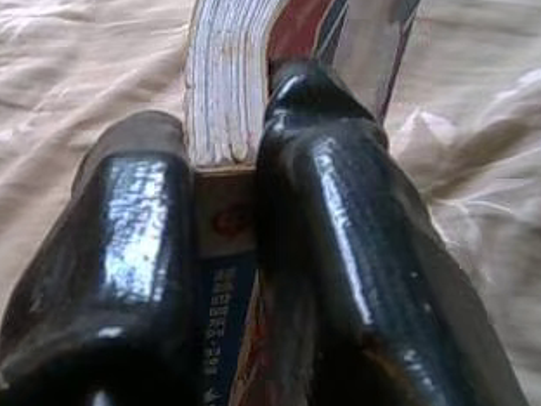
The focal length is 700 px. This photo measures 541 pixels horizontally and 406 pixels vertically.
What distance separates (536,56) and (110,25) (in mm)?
266

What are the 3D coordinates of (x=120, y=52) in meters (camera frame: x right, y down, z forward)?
(-0.098, -0.096, 0.445)

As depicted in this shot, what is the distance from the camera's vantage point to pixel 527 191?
31.3cm

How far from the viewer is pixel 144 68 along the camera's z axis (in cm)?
42.8

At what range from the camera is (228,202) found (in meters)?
0.08

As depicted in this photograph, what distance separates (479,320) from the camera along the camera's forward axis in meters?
0.08

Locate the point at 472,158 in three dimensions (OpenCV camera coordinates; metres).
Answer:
(0.091, -0.020, 0.329)

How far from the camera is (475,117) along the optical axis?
341 millimetres

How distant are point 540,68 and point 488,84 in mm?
25

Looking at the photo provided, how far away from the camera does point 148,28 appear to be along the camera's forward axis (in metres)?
0.45

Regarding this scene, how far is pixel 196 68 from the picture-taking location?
0.266 ft

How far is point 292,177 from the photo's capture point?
7.0 centimetres

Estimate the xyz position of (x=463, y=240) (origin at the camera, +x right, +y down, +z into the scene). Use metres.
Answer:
(0.082, 0.016, 0.308)

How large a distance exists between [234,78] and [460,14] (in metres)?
0.33

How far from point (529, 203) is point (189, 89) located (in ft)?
0.85

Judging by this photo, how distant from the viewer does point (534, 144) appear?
1.064ft
